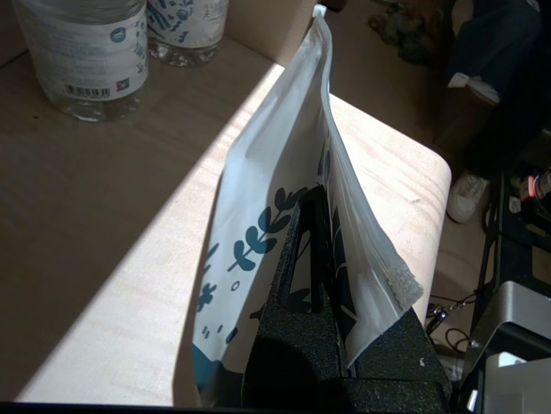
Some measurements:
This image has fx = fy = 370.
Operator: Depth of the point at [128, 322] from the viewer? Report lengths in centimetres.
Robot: 21.0 centimetres
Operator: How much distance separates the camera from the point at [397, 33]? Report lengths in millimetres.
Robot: 1926 millimetres
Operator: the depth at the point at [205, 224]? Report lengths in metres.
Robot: 0.252 metres
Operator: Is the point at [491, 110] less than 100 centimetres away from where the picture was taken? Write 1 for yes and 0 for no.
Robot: 0
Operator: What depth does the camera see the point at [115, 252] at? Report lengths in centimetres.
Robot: 22.8 centimetres
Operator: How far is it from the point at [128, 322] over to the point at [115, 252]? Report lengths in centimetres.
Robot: 4.4 centimetres
